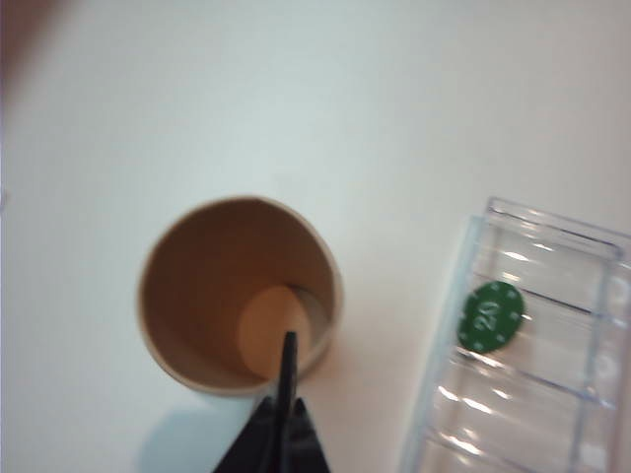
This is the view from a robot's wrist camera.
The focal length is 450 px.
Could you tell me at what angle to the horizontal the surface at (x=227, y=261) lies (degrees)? 82
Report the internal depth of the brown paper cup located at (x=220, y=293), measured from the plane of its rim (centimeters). 8.8
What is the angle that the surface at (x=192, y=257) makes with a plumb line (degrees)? 24
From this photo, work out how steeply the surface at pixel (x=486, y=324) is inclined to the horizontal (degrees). 39
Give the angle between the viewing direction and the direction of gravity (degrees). 23
